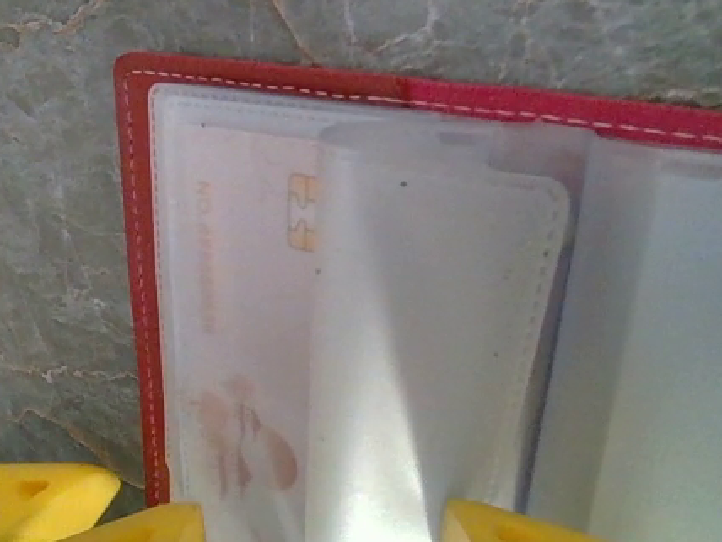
From the lens, pixel (149, 245) is about thirteen centimetres away.
Of the lifted sleeve near (380, 441) and pixel (16, 88), the shallower in depth is the lifted sleeve near (380, 441).
The Euclidean distance from the lifted sleeve near (380, 441) to pixel (16, 88) measures eleven centimetres.
As the crow flies, pixel (285, 237) to pixel (91, 298) is seven centimetres.
Ranking pixel (258, 338) and pixel (436, 404) by depth, the farther comes out as pixel (258, 338).
